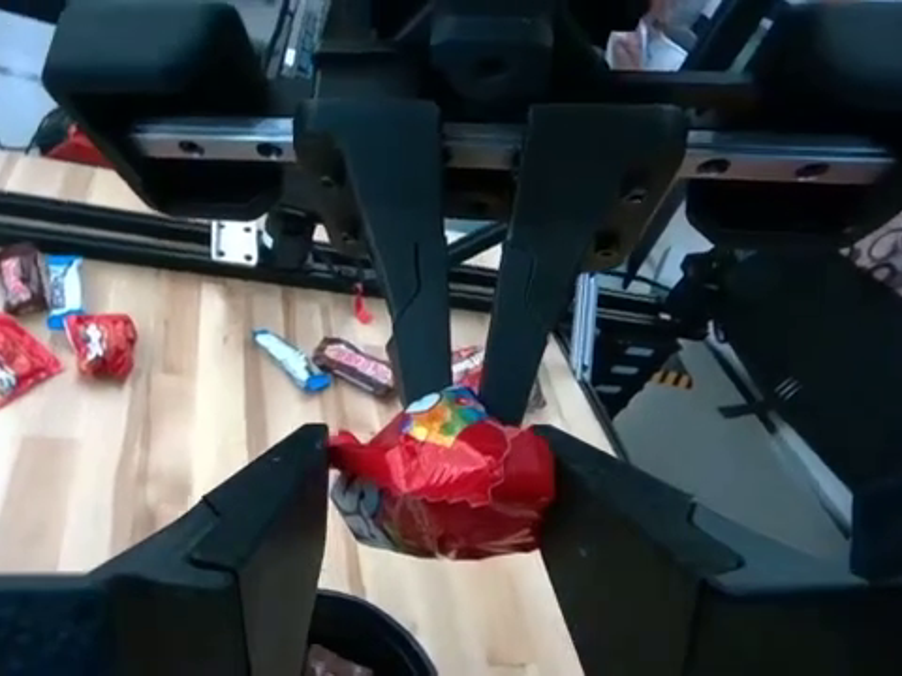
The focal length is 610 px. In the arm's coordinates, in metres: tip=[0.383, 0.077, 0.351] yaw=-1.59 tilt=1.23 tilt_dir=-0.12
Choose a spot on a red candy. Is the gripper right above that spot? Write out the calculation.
Red candy: at (448, 483)
Where the gripper would land: (430, 449)
Gap right in the picture ≈ 0.000 m
Gap up in the picture ≈ -0.012 m
Picture right, in the arm's axes = (cos(yaw), sin(yaw)) = (cos(-1.59), sin(-1.59)) = (-0.019, -1.000)
Picture up, in the arm's axes = (-sin(yaw), cos(yaw)) = (1.000, -0.019)
Move = gap right × picture right + gap up × picture up = 0.000 × (-0.019, -1.000) + (-0.012) × (1.000, -0.019) = (-0.012, 0.000) m
New position = tip + move = (0.383, 0.077) + (-0.012, 0.000) = (0.371, 0.077) m
Length of the move = √((-0.012)² + 0.000²) = 0.012 m
Lined up (within 0.02 m)? 0.012 < 0.02, so yes
